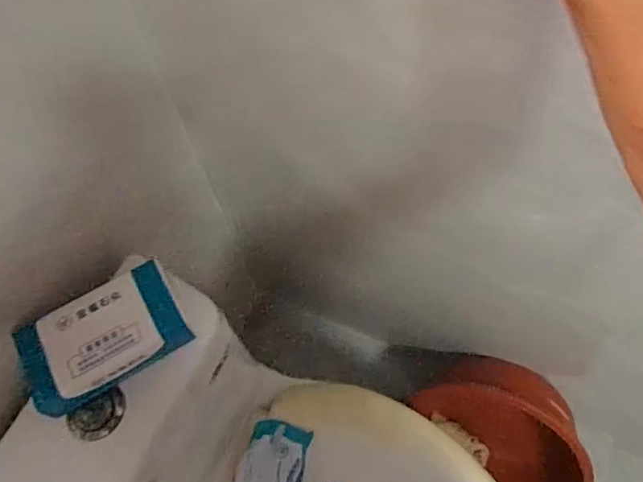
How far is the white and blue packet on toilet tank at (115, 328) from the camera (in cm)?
55.8
